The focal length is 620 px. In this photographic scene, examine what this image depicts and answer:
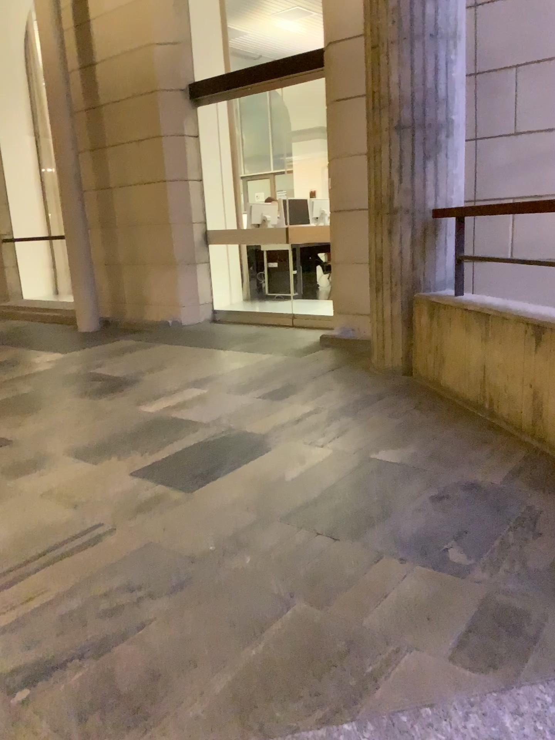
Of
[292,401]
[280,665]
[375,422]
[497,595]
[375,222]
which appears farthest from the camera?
[375,222]

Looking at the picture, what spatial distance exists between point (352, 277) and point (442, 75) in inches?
64.9

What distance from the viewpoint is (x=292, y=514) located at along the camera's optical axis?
1979 millimetres

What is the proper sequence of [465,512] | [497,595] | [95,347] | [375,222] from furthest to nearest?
[95,347] > [375,222] > [465,512] > [497,595]

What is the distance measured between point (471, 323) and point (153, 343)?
2792mm

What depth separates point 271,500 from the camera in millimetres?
2088

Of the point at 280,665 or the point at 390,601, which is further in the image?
the point at 390,601

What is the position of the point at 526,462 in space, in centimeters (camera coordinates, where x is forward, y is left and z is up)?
(227, -92, -37)

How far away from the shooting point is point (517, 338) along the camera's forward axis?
2531mm

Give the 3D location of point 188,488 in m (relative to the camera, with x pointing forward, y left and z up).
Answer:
(2.22, 0.32, -0.46)

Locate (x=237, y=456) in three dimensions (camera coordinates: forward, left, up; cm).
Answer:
(250, 16, -39)

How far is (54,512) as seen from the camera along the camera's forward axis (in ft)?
6.86

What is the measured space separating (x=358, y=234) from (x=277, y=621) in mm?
3468

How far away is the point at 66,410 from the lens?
3285 mm

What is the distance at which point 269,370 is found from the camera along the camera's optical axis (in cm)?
390

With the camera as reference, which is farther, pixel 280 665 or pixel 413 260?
pixel 413 260

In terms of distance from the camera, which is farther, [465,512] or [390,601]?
[465,512]

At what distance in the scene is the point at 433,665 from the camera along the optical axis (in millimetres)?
1279

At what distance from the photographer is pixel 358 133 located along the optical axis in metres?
4.23

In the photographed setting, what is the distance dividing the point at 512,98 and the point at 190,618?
142 inches

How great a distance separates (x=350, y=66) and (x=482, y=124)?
39.7 inches

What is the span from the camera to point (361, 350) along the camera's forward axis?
436 centimetres

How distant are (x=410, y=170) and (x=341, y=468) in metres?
1.78
